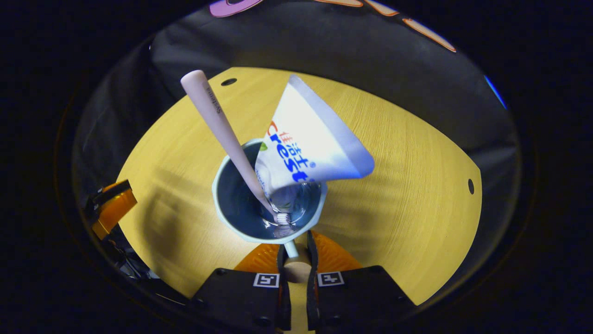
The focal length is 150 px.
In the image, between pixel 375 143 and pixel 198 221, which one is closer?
pixel 198 221

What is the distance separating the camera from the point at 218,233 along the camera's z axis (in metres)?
0.173

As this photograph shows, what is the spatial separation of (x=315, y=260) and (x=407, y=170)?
0.235 meters

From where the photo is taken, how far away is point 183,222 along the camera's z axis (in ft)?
0.565

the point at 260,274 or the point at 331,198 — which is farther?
the point at 331,198

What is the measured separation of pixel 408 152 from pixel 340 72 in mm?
261

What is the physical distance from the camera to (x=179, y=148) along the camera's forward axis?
21.8 centimetres

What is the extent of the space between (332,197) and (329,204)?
0.012 m

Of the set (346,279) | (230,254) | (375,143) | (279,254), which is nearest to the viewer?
(346,279)

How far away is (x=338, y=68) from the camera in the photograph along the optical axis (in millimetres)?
269

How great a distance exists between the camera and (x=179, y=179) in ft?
0.648

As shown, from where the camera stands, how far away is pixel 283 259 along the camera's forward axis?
0.280ft

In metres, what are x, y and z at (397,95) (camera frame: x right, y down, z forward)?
(0.248, -0.211, 0.259)

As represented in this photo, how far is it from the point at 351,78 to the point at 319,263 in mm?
397

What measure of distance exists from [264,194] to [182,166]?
21.2 cm

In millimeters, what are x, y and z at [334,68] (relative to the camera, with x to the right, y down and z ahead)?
(91, -280, 273)

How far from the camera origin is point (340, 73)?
0.917ft

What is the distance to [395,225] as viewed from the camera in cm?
17.5

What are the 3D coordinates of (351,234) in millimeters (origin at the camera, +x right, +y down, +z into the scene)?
(72, 97, 173)

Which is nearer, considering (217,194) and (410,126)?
(217,194)

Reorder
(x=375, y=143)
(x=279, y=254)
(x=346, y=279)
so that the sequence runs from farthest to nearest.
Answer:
1. (x=375, y=143)
2. (x=279, y=254)
3. (x=346, y=279)

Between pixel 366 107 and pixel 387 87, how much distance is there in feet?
0.330

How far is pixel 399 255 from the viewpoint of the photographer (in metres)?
0.154
